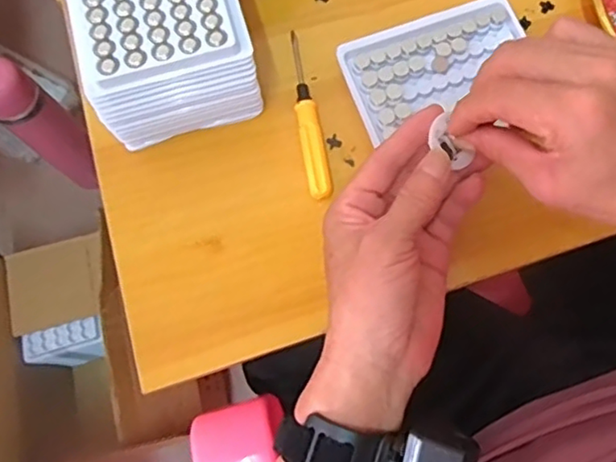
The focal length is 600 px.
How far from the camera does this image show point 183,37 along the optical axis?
1.128 ft

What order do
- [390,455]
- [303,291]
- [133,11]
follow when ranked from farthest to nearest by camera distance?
[303,291], [133,11], [390,455]

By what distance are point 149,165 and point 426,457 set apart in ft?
0.851

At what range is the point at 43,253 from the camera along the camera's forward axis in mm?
778

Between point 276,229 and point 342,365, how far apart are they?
0.120 meters

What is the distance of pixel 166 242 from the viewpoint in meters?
0.403

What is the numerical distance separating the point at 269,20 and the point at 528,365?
317 mm

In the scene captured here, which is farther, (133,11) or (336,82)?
(336,82)

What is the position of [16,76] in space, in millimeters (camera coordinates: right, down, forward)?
(-320, -173, 691)

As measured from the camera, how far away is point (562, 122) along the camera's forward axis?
26.3cm

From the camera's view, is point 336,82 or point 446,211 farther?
point 336,82

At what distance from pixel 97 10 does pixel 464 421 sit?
34.8 centimetres

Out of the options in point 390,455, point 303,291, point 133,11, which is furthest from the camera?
point 303,291

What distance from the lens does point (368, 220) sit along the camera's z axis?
34.0 centimetres

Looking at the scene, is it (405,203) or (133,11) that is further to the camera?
(133,11)

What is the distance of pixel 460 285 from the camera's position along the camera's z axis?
0.391 meters

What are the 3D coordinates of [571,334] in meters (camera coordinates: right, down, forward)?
(0.196, 0.076, 0.434)

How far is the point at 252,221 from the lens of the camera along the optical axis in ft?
1.341

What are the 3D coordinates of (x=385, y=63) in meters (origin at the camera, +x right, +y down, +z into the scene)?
(0.054, -0.115, 0.403)

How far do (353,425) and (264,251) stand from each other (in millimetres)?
134

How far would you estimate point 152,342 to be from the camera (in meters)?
0.386

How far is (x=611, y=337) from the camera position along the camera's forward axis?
428 millimetres

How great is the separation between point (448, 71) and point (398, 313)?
0.607 feet
